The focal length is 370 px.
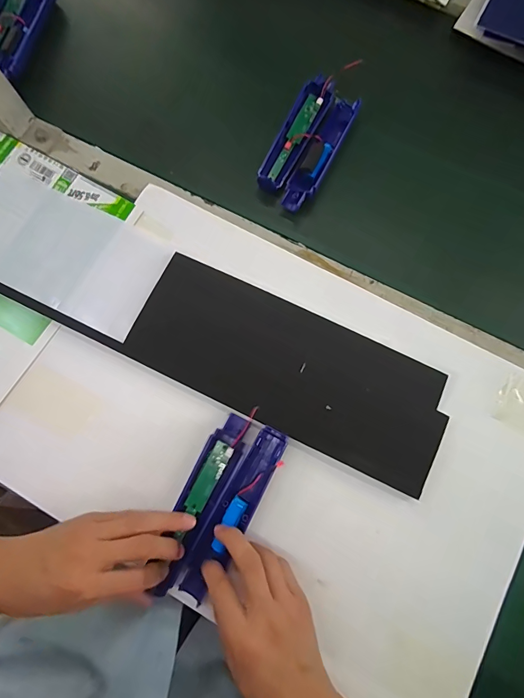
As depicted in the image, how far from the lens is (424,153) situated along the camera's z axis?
0.492m

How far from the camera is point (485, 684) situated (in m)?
0.340

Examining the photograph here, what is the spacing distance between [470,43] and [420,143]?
0.456 feet

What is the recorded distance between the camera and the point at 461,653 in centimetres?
35.3

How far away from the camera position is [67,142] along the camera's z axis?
47.4 centimetres

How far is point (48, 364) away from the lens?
40.4 centimetres

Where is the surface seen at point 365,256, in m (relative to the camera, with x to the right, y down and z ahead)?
(0.151, -0.134, 0.537)

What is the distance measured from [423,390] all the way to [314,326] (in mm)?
140

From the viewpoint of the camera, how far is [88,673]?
1.061 ft

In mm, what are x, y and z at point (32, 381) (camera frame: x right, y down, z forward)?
(-248, 35, 399)

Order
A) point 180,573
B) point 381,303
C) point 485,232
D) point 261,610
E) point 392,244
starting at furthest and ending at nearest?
point 392,244 > point 485,232 > point 381,303 > point 180,573 > point 261,610

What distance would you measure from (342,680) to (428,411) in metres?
0.294

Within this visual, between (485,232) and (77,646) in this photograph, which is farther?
(485,232)

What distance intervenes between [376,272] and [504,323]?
175 mm

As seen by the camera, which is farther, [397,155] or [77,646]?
[397,155]

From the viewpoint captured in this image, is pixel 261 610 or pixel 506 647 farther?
pixel 506 647

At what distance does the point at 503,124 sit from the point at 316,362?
37.4 cm

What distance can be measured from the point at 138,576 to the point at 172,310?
260mm

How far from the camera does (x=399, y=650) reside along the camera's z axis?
38.0 centimetres

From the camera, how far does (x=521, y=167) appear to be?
0.452 m

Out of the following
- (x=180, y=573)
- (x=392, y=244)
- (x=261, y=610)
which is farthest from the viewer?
(x=392, y=244)

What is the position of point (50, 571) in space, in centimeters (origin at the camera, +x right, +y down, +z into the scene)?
(-16.5, 17.3, 28.8)

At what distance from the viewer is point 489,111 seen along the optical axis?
1.496 ft
